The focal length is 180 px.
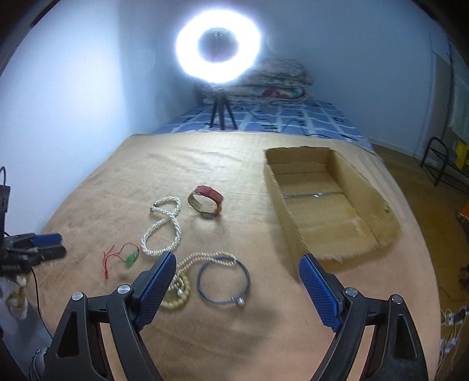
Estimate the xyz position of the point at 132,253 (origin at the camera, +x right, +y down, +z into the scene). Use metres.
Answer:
(-0.175, 0.084, 0.264)

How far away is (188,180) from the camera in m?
0.406

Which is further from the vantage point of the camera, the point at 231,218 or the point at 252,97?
the point at 252,97

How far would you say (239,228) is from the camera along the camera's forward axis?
29.2cm

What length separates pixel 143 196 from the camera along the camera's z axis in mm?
375

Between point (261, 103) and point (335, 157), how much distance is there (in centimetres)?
88.2

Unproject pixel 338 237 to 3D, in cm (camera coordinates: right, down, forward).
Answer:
(16.5, 5.3, 25.2)

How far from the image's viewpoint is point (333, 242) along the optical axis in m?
0.247

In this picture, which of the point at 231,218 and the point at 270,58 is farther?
the point at 270,58

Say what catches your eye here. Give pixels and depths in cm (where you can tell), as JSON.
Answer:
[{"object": "pale wall", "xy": [73, 88]}, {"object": "black metal rack", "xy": [442, 164]}, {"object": "wooden floor", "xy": [425, 199]}, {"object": "lit ring light", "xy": [218, 48]}, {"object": "black tripod", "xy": [220, 113], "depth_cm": 59.5}, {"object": "blue patterned sheet", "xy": [293, 120], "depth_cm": 76.5}]

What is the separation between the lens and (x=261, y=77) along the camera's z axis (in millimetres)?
921

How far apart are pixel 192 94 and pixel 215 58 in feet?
2.178

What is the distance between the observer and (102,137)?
525mm

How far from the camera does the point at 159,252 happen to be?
0.261 meters

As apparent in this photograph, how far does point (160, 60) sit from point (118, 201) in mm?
815

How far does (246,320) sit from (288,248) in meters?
0.119

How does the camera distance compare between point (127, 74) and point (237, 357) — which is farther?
point (127, 74)

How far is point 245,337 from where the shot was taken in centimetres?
16.9
